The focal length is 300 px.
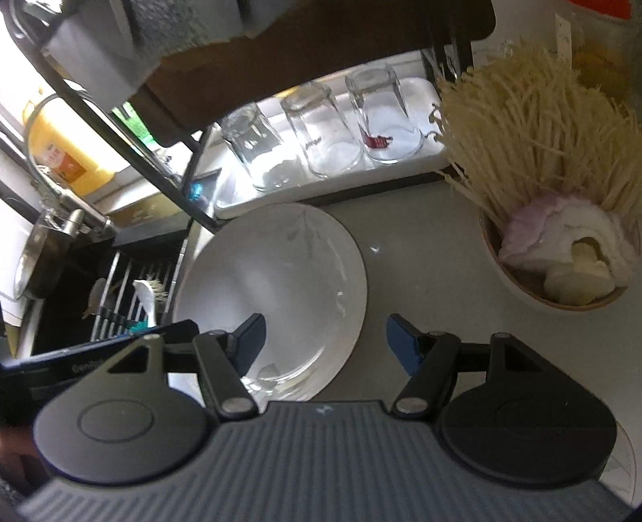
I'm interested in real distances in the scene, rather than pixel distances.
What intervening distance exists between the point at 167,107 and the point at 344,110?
0.640 ft

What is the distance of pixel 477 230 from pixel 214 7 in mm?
267

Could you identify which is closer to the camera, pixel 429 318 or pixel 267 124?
pixel 429 318

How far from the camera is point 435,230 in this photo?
238 mm

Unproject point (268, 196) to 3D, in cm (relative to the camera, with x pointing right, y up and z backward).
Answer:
(-6.0, 5.1, -30.4)

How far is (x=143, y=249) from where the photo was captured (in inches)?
17.54

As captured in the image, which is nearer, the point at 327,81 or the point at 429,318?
the point at 429,318

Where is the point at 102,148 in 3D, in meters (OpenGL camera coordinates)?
(-0.481, 0.210, -0.473)

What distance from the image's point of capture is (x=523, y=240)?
0.12 meters

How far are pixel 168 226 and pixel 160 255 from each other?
0.08 m

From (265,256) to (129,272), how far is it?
368 millimetres

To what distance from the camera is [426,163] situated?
252 millimetres

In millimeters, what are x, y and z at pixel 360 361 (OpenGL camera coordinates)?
(27, -89, -210)

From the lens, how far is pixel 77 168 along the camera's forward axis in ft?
1.46

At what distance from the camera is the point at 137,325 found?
43.6 cm

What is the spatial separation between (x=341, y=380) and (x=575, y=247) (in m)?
0.18

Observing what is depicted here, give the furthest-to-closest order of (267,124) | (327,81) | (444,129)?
(267,124)
(327,81)
(444,129)

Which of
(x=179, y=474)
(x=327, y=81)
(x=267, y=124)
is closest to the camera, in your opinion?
(x=179, y=474)

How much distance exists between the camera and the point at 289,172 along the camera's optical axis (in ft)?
1.06

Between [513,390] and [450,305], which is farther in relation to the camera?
[450,305]

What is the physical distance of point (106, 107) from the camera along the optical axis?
18.9 centimetres

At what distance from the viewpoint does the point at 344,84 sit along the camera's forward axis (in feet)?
0.89

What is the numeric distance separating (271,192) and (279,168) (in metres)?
0.04
